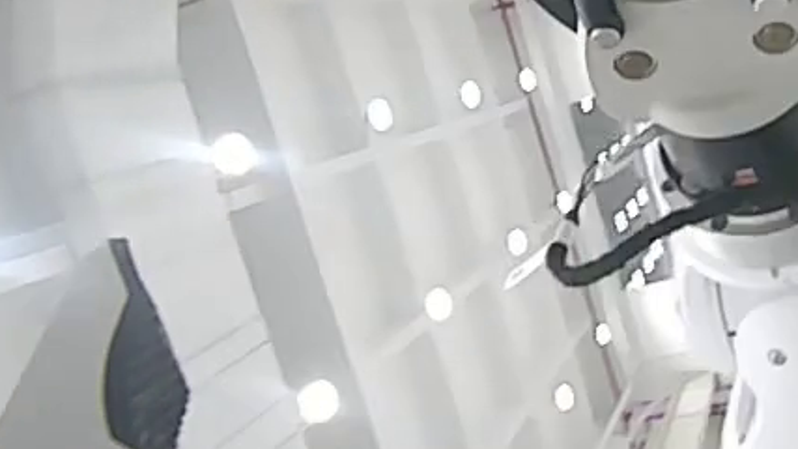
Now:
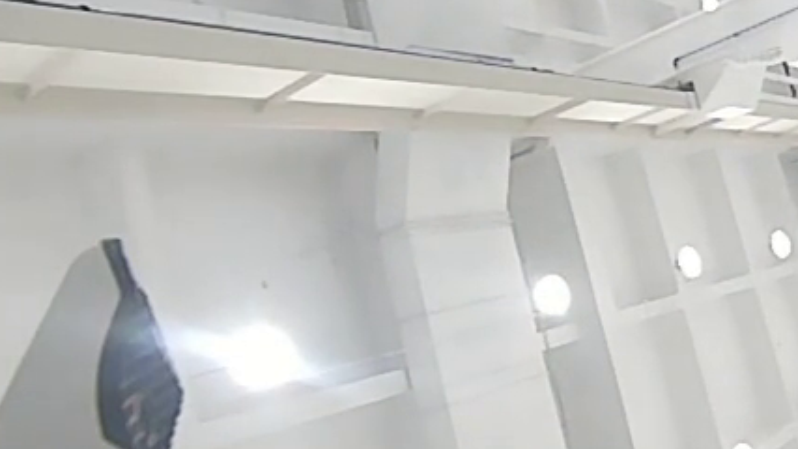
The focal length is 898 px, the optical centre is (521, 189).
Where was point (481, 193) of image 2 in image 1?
[145, 46]
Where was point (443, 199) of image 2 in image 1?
[99, 53]
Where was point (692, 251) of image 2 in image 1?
[382, 103]
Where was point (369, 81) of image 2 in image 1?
out of view
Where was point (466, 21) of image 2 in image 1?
out of view
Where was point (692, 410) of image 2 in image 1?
[384, 261]
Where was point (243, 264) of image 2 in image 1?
out of view
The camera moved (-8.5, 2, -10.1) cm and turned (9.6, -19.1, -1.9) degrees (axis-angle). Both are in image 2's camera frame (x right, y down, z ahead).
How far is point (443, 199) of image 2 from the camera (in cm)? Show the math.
In image 1: (99, 53)
Lens distortion: too large to triangulate
Depth ~ 464.6 cm
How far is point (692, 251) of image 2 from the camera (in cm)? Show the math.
In image 1: (382, 103)
Lens distortion: small
Corrected for the turn = (382, 103) rotated by (-9.6, 19.1, 1.9) degrees = (685, 256)
Shift in x = 685 - 692 = -7 px, too small to triangulate
Depth ~ 592.1 cm
